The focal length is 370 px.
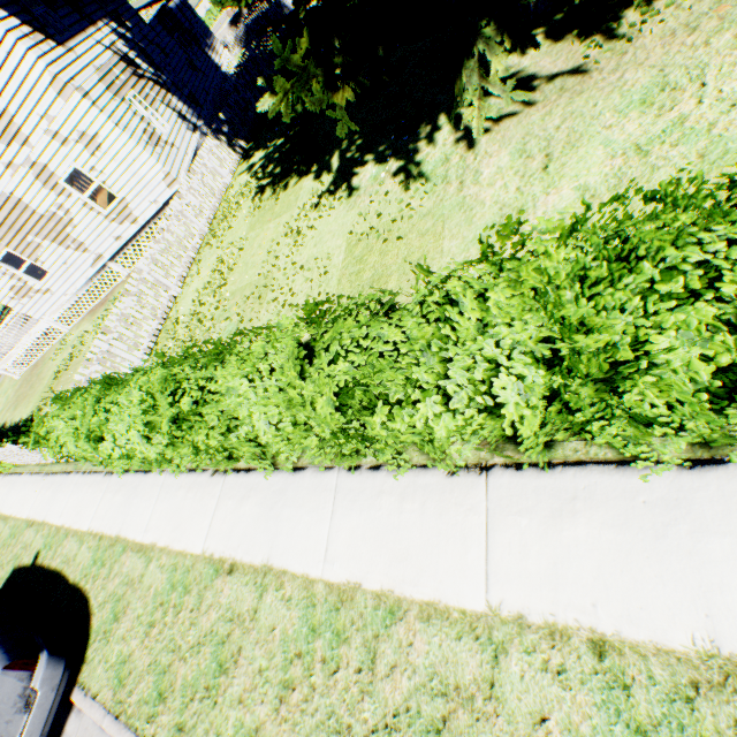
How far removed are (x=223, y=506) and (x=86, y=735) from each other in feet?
11.3

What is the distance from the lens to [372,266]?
6.07 metres

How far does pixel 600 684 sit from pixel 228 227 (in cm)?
1207

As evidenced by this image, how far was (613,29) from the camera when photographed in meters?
5.34

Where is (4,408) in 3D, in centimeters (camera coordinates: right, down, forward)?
(-1808, 197, 1828)

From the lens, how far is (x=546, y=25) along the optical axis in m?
6.36

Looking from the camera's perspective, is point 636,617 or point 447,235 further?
point 447,235

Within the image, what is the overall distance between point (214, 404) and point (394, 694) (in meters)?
2.98

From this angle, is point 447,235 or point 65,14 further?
point 65,14

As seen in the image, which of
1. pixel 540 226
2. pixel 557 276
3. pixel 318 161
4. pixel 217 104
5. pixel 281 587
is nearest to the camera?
pixel 557 276

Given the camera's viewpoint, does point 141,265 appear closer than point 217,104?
Yes

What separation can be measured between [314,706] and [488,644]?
1.78 m

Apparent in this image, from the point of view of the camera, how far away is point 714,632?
2.23 metres

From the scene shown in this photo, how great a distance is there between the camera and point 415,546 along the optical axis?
3.49 meters

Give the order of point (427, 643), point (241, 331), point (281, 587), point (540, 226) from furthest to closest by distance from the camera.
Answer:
point (281, 587), point (241, 331), point (427, 643), point (540, 226)

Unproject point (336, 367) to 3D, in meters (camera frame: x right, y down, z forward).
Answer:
(-0.23, 0.00, 2.68)

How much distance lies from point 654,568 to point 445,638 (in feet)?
5.40

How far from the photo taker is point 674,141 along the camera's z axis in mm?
3977

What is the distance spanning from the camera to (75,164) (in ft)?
41.1

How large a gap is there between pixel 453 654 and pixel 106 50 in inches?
796

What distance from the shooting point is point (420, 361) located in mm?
2377

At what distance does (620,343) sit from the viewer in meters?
1.69

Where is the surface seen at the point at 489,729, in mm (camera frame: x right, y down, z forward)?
(857, 2547, 2600)
